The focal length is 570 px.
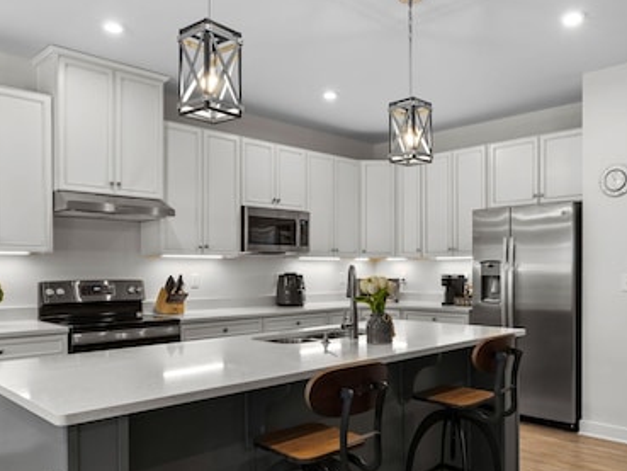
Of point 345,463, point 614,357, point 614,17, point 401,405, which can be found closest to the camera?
point 345,463

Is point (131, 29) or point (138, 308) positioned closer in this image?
point (131, 29)

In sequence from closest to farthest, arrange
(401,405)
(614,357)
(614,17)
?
(401,405)
(614,17)
(614,357)

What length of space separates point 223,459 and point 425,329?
5.40ft

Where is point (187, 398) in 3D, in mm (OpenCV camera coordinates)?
(-377, 496, 1738)

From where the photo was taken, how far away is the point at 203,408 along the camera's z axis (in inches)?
81.0

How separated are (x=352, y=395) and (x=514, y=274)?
3.18 meters

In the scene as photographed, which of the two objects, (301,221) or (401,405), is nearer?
(401,405)

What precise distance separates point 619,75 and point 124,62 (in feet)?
11.8

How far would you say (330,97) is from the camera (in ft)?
16.7

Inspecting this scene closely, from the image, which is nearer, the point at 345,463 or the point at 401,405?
the point at 345,463

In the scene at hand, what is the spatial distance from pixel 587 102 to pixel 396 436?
3021 mm

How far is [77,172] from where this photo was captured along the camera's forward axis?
4087 millimetres

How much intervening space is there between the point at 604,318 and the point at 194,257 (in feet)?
11.1

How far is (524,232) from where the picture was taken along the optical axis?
465 cm

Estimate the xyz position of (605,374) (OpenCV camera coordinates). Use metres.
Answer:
(2.20, 1.05, 4.12)

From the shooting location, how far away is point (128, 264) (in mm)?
4685

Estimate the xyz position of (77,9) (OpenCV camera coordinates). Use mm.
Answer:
(-1347, -1290, 3494)

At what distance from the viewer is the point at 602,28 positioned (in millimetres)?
3552

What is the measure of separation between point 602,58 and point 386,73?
5.11 feet

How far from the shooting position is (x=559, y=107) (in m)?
5.22

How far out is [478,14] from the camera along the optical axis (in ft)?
11.2

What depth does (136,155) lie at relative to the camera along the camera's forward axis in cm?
438
